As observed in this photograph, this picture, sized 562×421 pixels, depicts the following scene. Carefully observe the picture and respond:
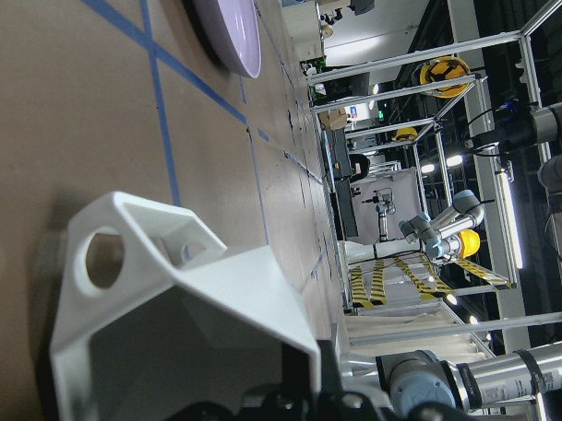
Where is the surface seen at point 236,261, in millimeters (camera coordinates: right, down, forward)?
(-16, 19, 157)

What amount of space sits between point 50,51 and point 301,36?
148.8 cm

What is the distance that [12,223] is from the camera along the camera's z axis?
12.0 cm

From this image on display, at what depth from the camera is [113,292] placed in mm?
125

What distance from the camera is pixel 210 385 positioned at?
15.8cm

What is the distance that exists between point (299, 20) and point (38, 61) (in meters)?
1.487

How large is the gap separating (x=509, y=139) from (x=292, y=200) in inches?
19.87

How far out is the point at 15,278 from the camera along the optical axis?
11.8 cm

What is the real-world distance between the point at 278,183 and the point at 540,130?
0.622m

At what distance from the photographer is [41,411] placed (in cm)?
12.0

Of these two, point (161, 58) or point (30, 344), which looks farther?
point (161, 58)

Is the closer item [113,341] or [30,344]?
[30,344]

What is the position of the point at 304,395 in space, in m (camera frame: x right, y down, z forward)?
(0.007, 0.052, 0.120)

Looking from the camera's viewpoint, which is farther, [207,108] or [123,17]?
[207,108]

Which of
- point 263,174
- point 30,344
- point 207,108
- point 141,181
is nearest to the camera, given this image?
point 30,344

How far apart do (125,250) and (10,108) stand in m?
0.054

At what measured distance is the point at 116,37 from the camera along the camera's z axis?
0.201m

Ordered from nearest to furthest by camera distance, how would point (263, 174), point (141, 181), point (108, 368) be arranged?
point (108, 368)
point (141, 181)
point (263, 174)

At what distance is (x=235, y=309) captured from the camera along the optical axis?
123 mm

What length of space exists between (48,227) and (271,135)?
0.529 meters

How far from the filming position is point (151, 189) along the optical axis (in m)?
0.212

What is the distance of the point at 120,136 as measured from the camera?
0.623ft

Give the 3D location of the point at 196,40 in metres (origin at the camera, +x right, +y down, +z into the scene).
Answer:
(-0.066, -0.132, 0.328)
